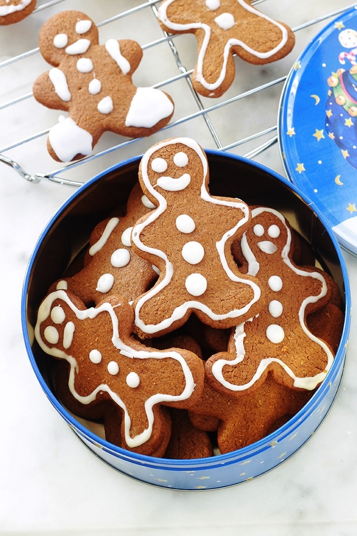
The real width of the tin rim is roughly 7 in.
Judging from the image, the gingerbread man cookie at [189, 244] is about 4 in long.
